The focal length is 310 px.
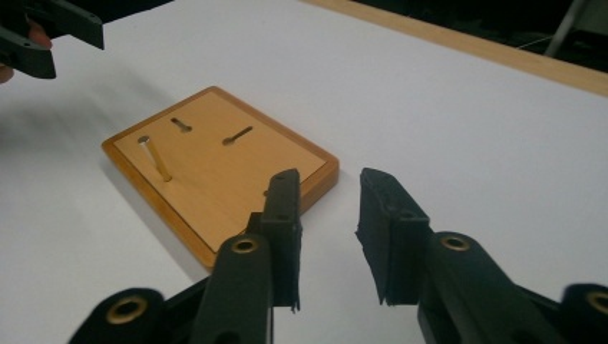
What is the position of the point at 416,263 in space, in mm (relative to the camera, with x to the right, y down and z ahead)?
(28, 23, 77)

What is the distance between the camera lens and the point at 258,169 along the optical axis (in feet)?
0.775

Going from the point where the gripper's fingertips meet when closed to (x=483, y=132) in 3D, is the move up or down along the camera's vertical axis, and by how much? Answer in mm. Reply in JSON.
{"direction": "up", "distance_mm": 42}

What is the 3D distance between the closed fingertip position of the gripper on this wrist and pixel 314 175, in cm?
11.8

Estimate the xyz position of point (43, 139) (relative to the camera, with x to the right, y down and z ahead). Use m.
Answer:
(-0.254, -0.031, 0.303)

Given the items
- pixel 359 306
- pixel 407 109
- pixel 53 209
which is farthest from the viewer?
pixel 407 109

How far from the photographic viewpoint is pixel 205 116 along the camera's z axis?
285mm

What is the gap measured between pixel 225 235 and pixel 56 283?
0.117 m

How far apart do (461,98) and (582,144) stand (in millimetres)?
109

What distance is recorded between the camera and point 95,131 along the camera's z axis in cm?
30.9

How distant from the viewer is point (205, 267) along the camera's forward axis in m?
0.197

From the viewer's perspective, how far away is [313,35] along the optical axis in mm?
430

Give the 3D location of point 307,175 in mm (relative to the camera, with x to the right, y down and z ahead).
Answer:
(3, 3, 230)

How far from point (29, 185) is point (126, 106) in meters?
0.117

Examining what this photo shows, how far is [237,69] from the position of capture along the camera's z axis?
37.5cm

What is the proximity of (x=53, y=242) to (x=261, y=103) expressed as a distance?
0.690 ft

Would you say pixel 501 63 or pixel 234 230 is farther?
pixel 501 63

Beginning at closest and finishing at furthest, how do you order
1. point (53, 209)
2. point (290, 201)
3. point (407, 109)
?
point (290, 201), point (53, 209), point (407, 109)

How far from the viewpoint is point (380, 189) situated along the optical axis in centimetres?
8.9

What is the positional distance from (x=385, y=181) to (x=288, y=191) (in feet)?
0.095

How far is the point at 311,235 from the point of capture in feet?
0.717

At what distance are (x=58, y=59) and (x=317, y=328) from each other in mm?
471

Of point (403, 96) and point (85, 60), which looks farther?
point (85, 60)

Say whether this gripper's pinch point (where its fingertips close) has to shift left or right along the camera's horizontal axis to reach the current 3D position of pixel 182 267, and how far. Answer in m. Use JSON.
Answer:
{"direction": "left", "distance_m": 0.089}

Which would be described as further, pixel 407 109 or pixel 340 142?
pixel 407 109

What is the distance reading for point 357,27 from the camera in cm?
44.1

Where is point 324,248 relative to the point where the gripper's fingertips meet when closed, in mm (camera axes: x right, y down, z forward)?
(6, 46, 99)
